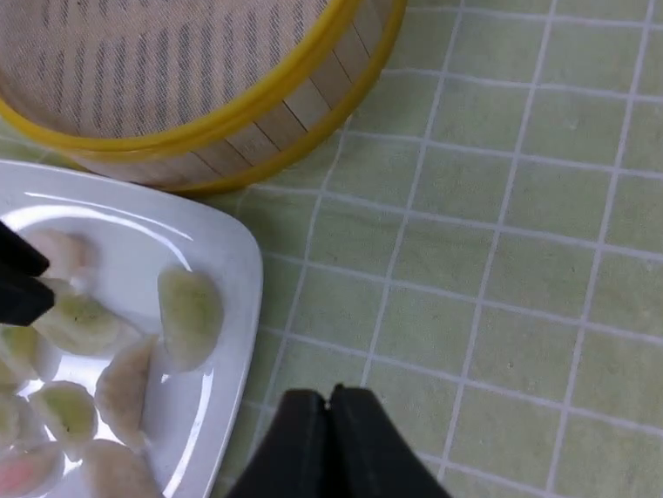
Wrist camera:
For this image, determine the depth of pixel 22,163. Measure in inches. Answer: 18.6
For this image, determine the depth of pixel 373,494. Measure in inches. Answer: 3.4
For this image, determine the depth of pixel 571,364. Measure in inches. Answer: 14.8
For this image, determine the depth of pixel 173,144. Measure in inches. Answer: 15.6
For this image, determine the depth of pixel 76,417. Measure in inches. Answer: 16.8
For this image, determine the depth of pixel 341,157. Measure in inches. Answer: 17.3
